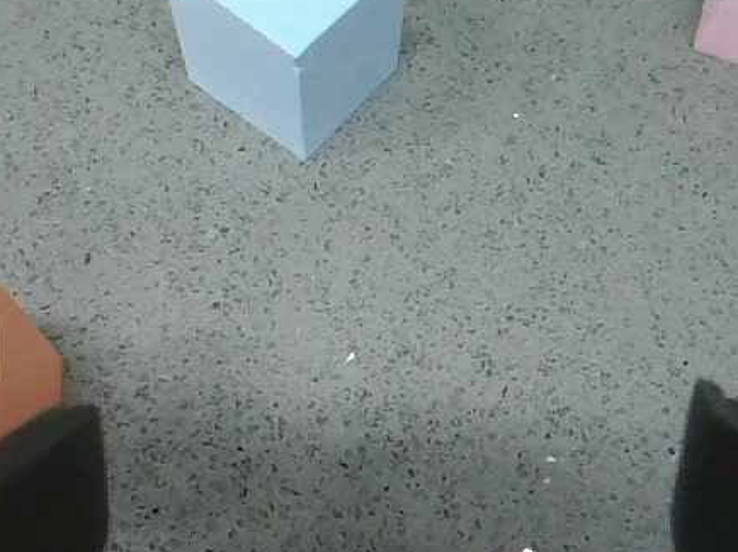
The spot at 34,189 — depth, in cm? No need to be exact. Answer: 31 cm
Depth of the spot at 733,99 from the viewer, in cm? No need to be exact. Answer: 34 cm
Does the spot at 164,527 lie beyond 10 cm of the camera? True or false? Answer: true
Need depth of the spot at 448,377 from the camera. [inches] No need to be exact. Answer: 11 in
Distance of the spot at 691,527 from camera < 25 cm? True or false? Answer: true
